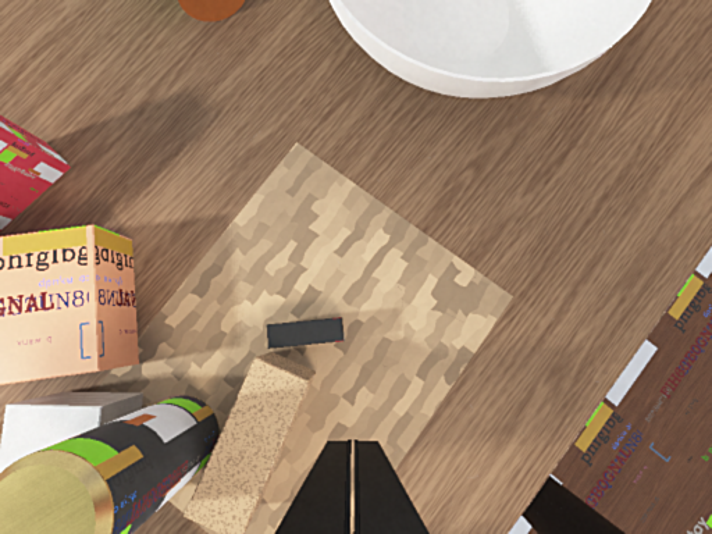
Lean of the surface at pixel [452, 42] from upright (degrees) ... 90
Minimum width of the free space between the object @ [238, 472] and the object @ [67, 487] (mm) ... 7
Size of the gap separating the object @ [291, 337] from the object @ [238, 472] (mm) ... 4
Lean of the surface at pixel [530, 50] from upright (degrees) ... 54
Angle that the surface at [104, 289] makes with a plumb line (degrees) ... 0
